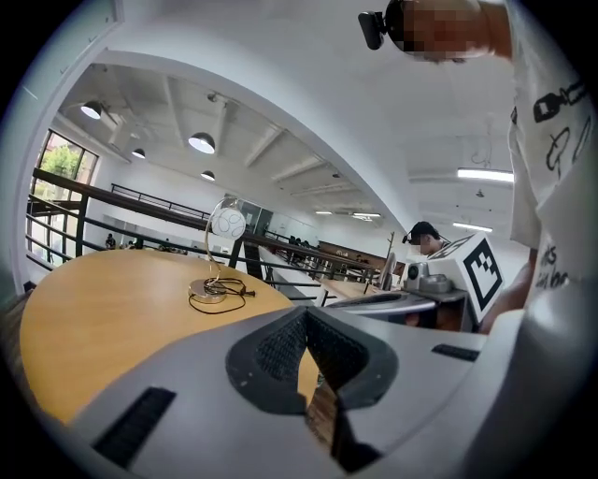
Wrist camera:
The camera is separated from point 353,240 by 250.2 in.
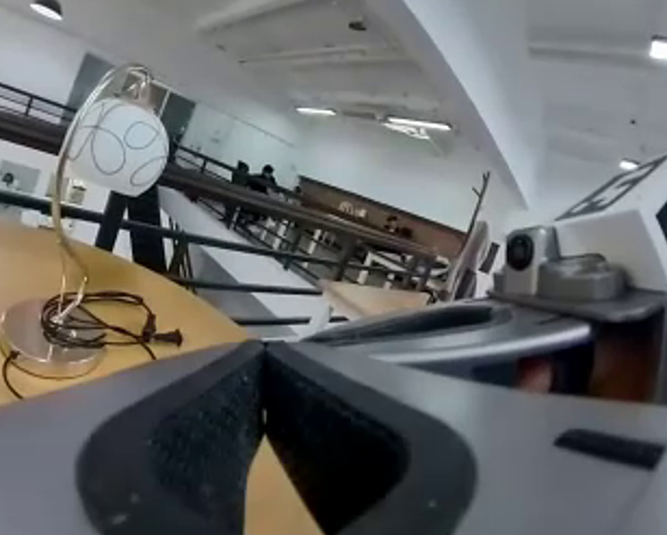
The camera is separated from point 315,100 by 242.6 in.
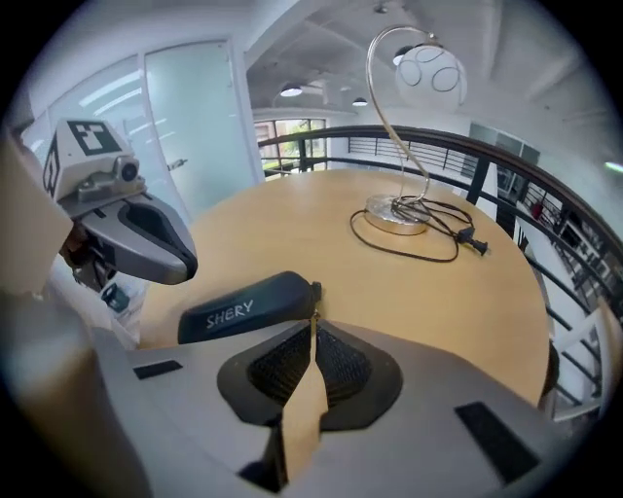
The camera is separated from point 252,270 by 9.2 in.
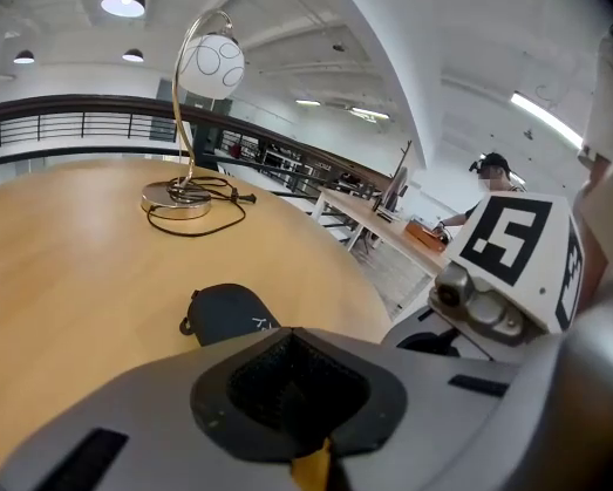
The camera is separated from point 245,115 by 205.1 in.
